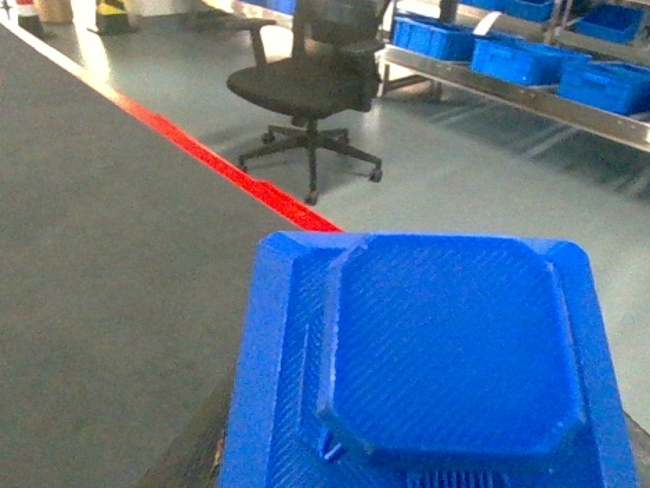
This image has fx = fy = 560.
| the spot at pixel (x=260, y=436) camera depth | 6.4 centimeters. |
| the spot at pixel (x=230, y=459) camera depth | 6.4 centimeters. |
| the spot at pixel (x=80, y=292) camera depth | 51.0 centimeters. |
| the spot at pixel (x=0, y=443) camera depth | 37.5 centimeters. |
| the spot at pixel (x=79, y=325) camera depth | 47.4 centimeters. |
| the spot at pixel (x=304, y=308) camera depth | 7.0 centimeters. |
